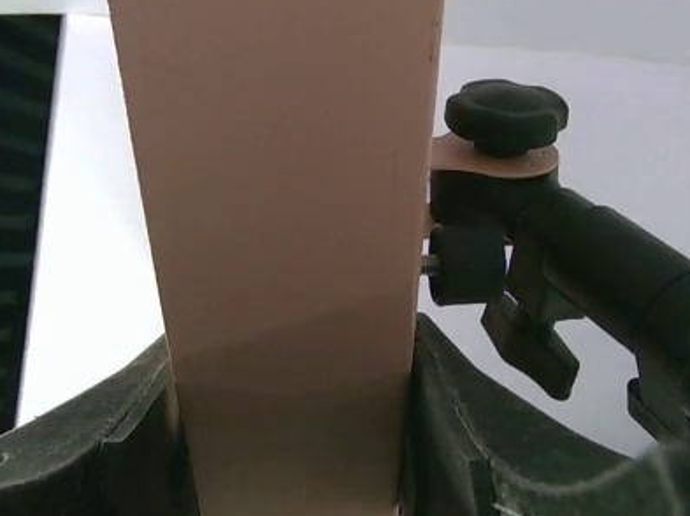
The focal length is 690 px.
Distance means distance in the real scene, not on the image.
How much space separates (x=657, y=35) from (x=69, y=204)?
0.74 metres

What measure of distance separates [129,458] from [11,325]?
278.9cm

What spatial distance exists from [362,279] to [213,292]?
0.02 m

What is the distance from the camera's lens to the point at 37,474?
0.07 metres

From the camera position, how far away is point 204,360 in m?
0.10

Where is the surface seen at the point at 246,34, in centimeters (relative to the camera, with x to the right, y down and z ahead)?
(-1.0, -2.3, 7.0)

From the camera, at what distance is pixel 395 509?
0.402 ft

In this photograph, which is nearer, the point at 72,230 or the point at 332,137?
the point at 332,137

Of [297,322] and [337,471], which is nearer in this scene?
[297,322]

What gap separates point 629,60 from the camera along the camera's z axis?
0.83 m

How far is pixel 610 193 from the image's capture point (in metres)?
0.83

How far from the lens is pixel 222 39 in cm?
7.0

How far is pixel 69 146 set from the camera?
905mm

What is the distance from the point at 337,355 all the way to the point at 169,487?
3.3 centimetres

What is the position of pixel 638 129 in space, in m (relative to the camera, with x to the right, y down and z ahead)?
(0.353, -0.156, 0.825)

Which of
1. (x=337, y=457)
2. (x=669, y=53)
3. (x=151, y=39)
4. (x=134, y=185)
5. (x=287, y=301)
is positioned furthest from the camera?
(x=134, y=185)

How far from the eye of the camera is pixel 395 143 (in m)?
0.08

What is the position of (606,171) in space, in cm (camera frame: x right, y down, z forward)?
(31.7, -10.6, 83.3)

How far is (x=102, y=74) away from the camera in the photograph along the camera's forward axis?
0.91m

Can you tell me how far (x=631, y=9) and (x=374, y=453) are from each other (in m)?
0.69

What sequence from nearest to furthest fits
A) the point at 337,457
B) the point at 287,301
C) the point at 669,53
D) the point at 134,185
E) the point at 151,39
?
the point at 151,39 → the point at 287,301 → the point at 337,457 → the point at 669,53 → the point at 134,185

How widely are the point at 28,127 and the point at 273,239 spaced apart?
272.1cm

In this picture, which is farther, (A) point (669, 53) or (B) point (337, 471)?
(A) point (669, 53)
